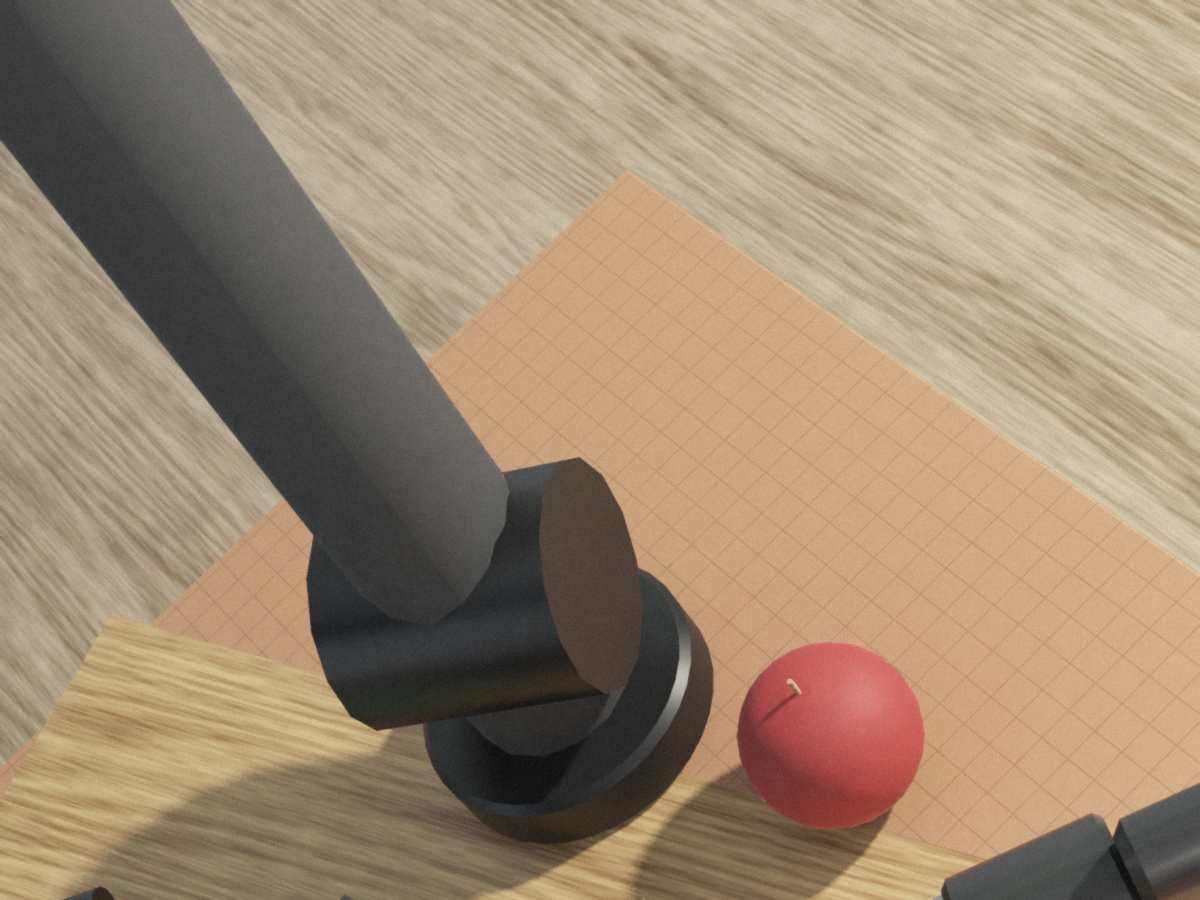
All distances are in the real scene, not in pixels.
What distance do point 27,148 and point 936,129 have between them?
4.571 feet

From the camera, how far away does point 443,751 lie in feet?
4.492

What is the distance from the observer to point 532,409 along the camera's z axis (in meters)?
1.521

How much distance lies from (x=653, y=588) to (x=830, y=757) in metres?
0.166

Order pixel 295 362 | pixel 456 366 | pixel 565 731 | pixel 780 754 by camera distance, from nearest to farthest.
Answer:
pixel 295 362
pixel 780 754
pixel 565 731
pixel 456 366

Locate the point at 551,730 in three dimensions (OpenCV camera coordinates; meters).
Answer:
(-0.022, 0.128, 1.327)

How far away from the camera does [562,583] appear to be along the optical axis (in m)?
1.257

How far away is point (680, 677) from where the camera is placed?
4.382 ft

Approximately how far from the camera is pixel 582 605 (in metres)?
1.272

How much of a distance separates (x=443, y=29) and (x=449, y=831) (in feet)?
4.747

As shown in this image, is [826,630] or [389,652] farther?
[826,630]

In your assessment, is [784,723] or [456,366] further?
[456,366]

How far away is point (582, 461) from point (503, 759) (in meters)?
0.152

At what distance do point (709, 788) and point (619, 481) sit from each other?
7.71 inches

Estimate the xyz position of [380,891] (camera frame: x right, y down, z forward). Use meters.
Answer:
(-0.104, 0.210, 1.384)

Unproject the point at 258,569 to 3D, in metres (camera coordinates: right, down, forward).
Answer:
(-0.181, 0.063, 1.541)

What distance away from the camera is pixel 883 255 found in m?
2.314

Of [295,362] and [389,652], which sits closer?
[295,362]

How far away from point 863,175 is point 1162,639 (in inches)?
44.83

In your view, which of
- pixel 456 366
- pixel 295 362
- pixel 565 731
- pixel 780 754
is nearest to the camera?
pixel 295 362

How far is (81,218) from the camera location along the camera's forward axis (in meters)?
1.095

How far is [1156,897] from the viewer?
96.5 centimetres

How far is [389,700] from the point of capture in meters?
1.290
